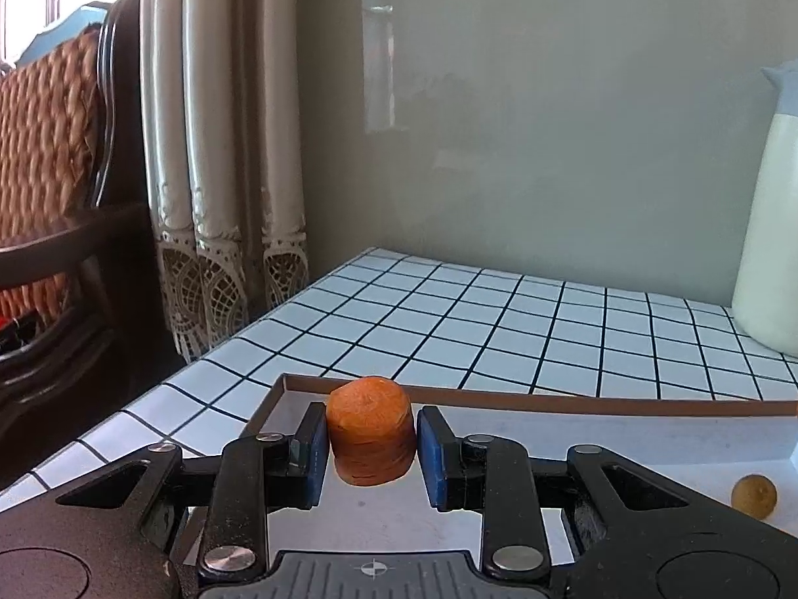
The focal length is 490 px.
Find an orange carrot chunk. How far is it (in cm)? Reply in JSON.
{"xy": [372, 430], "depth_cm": 13.5}
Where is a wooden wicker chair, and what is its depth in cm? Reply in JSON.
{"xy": [1, 253], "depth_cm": 41.9}
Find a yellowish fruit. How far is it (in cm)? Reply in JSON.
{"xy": [754, 496], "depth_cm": 17.6}
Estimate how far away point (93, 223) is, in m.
0.55
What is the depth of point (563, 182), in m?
0.50
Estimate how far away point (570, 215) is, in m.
0.51
